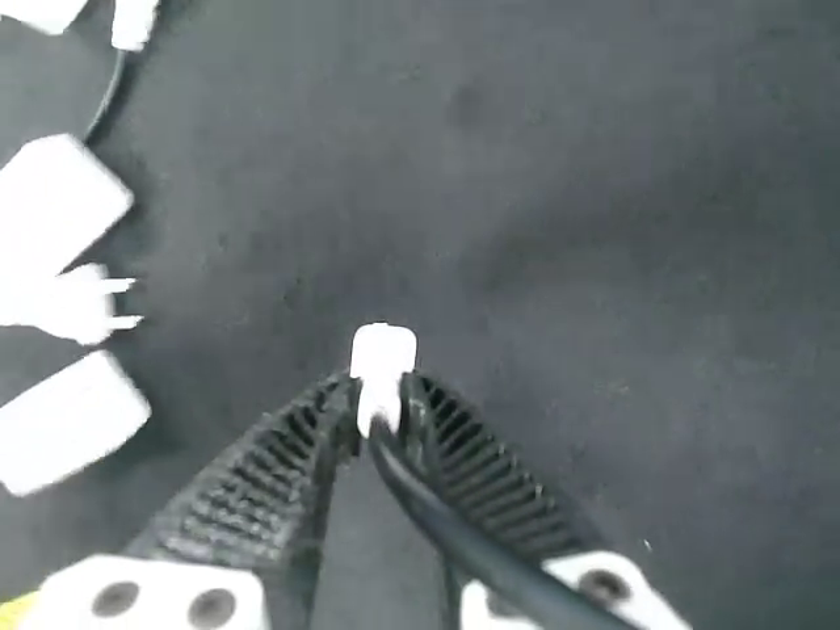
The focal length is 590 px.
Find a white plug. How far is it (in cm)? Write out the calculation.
Location: (71, 305)
Endpoints: (63, 275), (74, 339)
Span in the image = √((74 − 63)² + (339 − 275)²) = 65 px
Real span ≈ 2.2 cm
Depth = focal length × real span ÷ span in the image = 590 × 2.2 ÷ 65 = 20.0 cm
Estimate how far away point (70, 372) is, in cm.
20.6
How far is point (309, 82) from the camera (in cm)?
18.7
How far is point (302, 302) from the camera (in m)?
0.198
